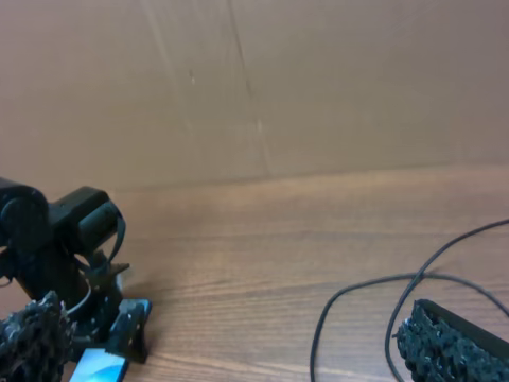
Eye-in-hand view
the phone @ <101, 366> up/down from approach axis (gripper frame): Down: 0.320 m
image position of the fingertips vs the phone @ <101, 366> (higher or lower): Higher
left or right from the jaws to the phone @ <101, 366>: Left
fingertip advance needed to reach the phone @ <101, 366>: 0.233 m
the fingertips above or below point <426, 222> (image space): Below
